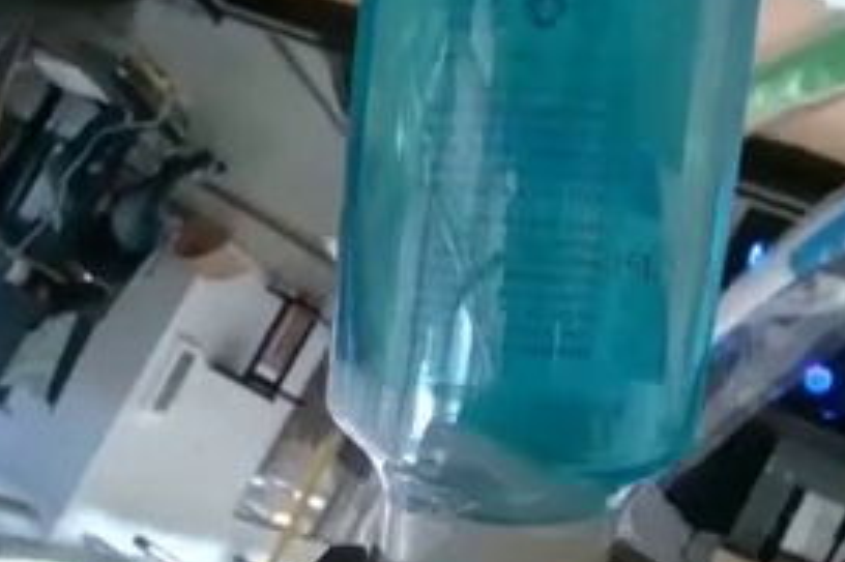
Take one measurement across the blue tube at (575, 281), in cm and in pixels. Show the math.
Real size ≈ 3.4 cm
Edge pixels: (337, 259), (714, 294)
Size in the image = √((714 − 337)² + (294 − 259)²) = 379 px
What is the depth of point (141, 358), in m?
4.659
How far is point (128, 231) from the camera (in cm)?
451.5
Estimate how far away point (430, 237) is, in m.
0.085
